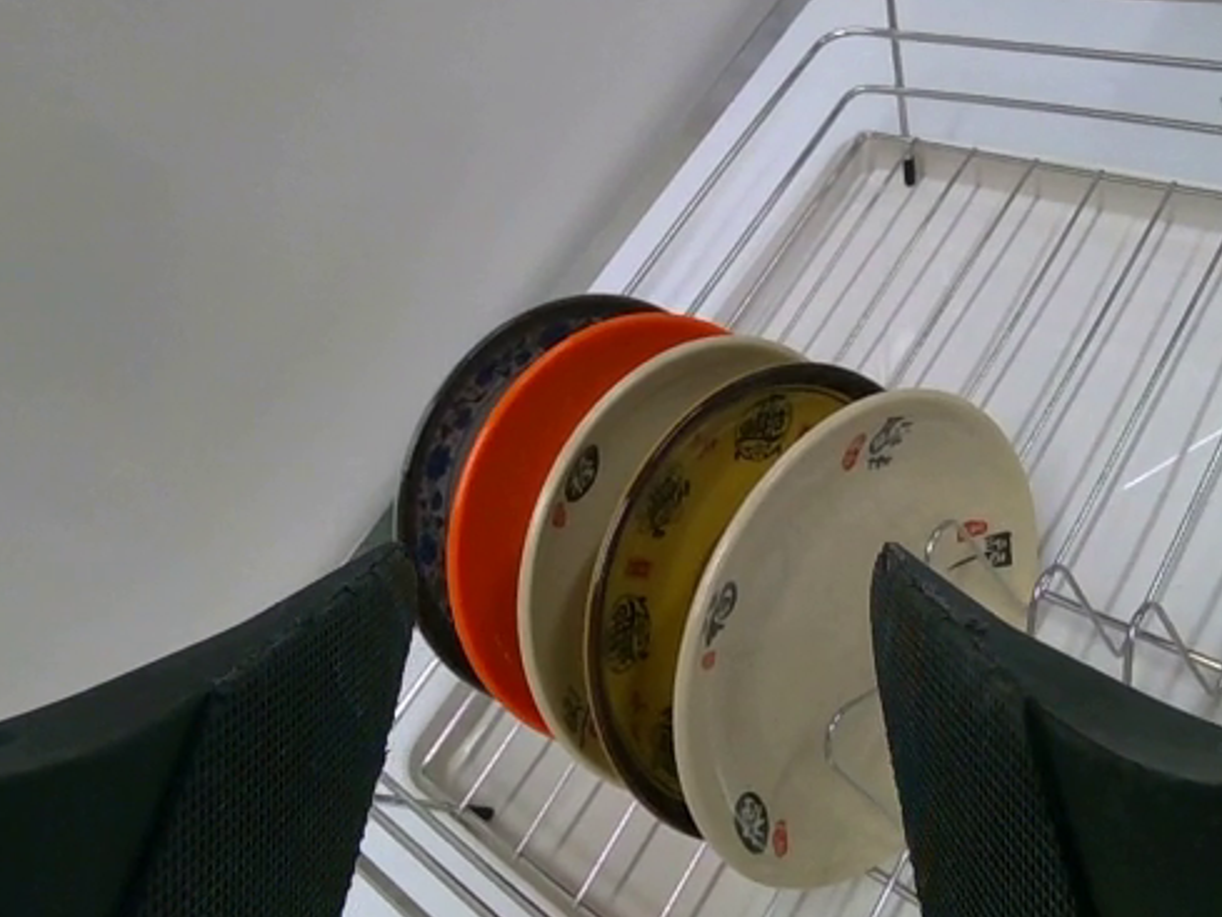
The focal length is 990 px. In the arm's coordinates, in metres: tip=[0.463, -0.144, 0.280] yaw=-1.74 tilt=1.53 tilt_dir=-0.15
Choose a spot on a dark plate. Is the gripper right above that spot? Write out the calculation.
Dark plate: pixel (466, 398)
Where the gripper would land: (916, 896)
Gap right in the image: about -0.097 m
Gap up in the image: about 0.122 m
Image right, in the arm's axes = (cos(yaw), sin(yaw)) = (cos(-1.74), sin(-1.74)) = (-0.168, -0.986)
Image up, in the arm's axes = (-sin(yaw), cos(yaw)) = (0.986, -0.168)
Move = gap right * image right + gap up * image up = -0.097 * (-0.168, -0.986) + 0.122 * (0.986, -0.168) = (0.137, 0.075) m
Target = tip + move = (0.463, -0.144) + (0.137, 0.075) = (0.600, -0.069) m
Distance to move = sqrt(0.137^2 + 0.075^2) = 0.156 m
Lined up (within 0.02 m)? 0.156 >= 0.02, so no
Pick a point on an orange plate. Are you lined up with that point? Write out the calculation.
Orange plate: pixel (566, 381)
Where the gripper would land: (916, 896)
Gap right in the image: about -0.065 m
Gap up in the image: about 0.125 m
Image right, in the arm's axes = (cos(yaw), sin(yaw)) = (cos(-1.74), sin(-1.74)) = (-0.168, -0.986)
Image up, in the arm's axes = (-sin(yaw), cos(yaw)) = (0.986, -0.168)
Move = gap right * image right + gap up * image up = -0.065 * (-0.168, -0.986) + 0.125 * (0.986, -0.168) = (0.134, 0.043) m
Target = tip + move = (0.463, -0.144) + (0.134, 0.043) = (0.597, -0.101) m
Distance to move = sqrt(0.134^2 + 0.043^2) = 0.141 m
Lined up (within 0.02 m)? 0.141 >= 0.02, so no
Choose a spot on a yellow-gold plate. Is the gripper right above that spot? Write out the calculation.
Yellow-gold plate: pixel (710, 460)
Where the gripper would land: (916, 896)
Gap right in the image: about -0.025 m
Gap up in the image: about 0.098 m
Image right, in the arm's axes = (cos(yaw), sin(yaw)) = (cos(-1.74), sin(-1.74)) = (-0.168, -0.986)
Image up, in the arm's axes = (-sin(yaw), cos(yaw)) = (0.986, -0.168)
Move = gap right * image right + gap up * image up = -0.025 * (-0.168, -0.986) + 0.098 * (0.986, -0.168) = (0.101, 0.008) m
Target = tip + move = (0.463, -0.144) + (0.101, 0.008) = (0.564, -0.136) m
Distance to move = sqrt(0.101^2 + 0.008^2) = 0.101 m
Lined up (within 0.02 m)? 0.101 >= 0.02, so no
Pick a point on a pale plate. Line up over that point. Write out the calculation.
Pale plate: pixel (910, 468)
Where the gripper would land: (916, 896)
Gap right in the image: about 0.031 m
Gap up in the image: about 0.094 m
Image right, in the arm's axes = (cos(yaw), sin(yaw)) = (cos(-1.74), sin(-1.74)) = (-0.168, -0.986)
Image up, in the arm's axes = (-sin(yaw), cos(yaw)) = (0.986, -0.168)
Move = gap right * image right + gap up * image up = 0.031 * (-0.168, -0.986) + 0.094 * (0.986, -0.168) = (0.087, -0.046) m
Target = tip + move = (0.463, -0.144) + (0.087, -0.046) = (0.550, -0.190) m
Distance to move = sqrt(0.087^2 + (-0.046)^2) = 0.098 m
Lined up to begin with (within 0.02 m)? 0.098 >= 0.02, so no
